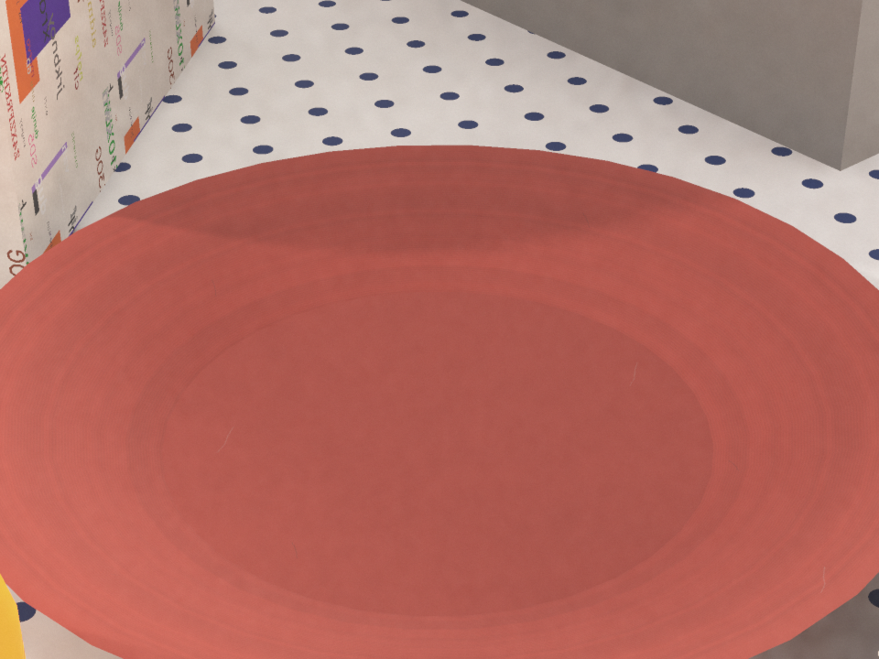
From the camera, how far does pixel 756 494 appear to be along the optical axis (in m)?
0.324

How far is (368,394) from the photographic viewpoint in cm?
35.8

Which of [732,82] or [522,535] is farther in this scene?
[732,82]

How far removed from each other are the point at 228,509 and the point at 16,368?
5.3 cm

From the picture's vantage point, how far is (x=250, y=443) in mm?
344

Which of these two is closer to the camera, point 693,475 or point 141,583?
point 141,583

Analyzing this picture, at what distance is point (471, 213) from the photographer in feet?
1.324

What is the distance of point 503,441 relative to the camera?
0.345 metres

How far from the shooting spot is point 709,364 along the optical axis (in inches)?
14.27

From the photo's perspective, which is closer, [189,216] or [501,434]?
[501,434]

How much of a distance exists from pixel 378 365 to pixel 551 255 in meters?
0.052

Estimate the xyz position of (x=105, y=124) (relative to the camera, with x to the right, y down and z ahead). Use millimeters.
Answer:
(-81, -50, 437)

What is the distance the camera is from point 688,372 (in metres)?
0.363

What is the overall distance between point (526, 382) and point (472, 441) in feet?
0.076

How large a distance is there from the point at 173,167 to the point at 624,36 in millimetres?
130

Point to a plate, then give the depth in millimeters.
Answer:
[439,416], 352 millimeters

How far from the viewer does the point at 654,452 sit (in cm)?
34.2

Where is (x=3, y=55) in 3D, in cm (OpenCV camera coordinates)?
(-9.0, -5.6, 37.0)
